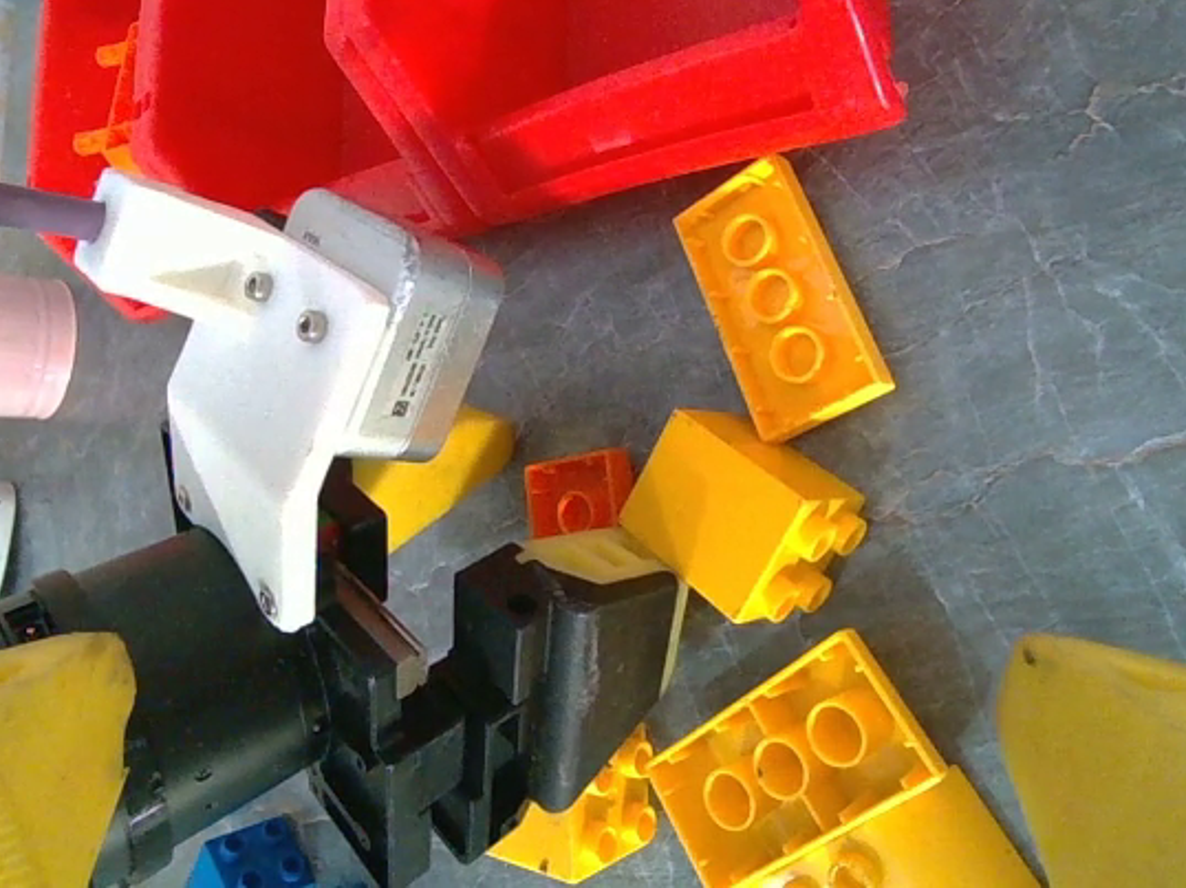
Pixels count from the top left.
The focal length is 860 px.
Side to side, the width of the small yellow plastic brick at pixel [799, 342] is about 1.3 in.
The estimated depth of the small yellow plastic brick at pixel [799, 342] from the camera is 8.0 in.
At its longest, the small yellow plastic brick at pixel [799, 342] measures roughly 2.5 in.
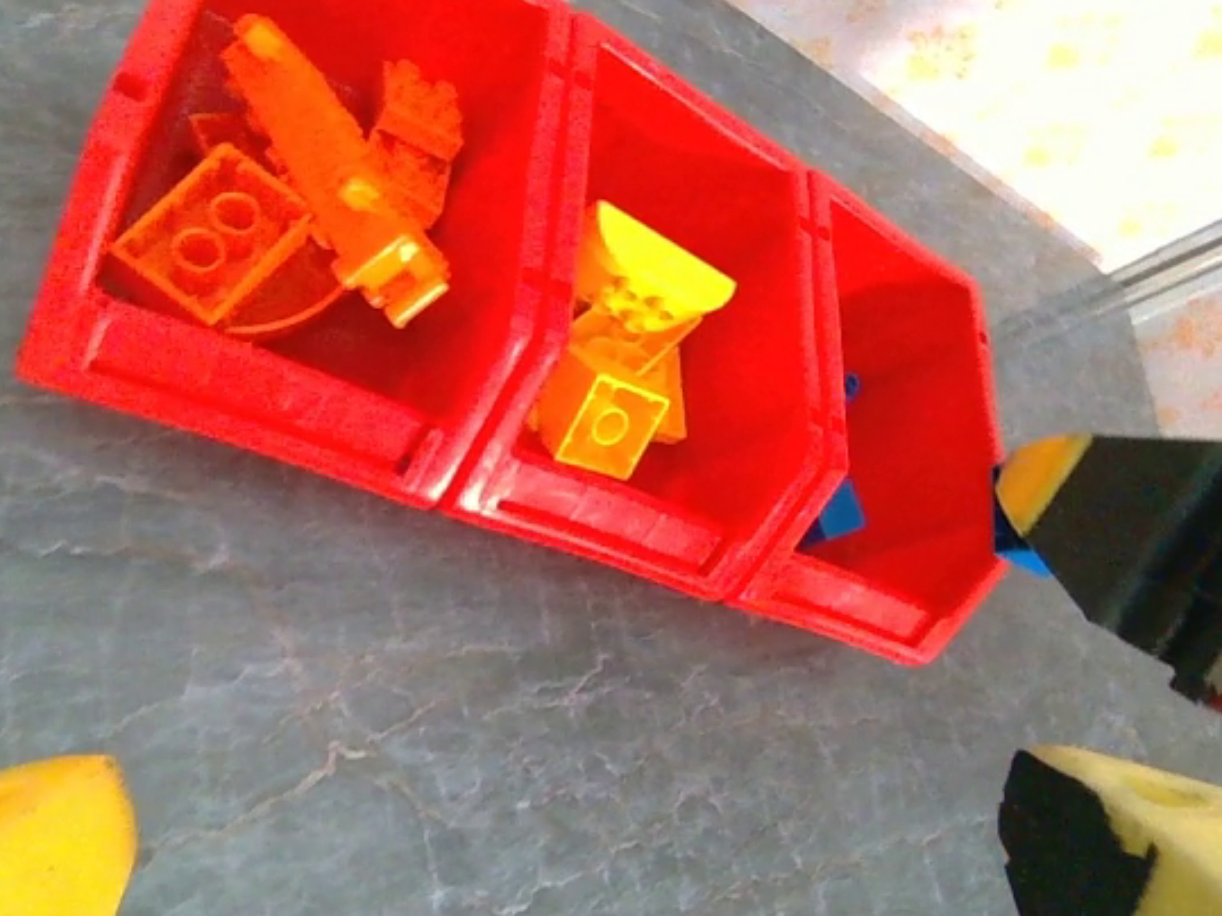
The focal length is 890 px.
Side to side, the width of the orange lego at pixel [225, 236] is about 1.3 in.
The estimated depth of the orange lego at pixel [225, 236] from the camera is 9.7 in.
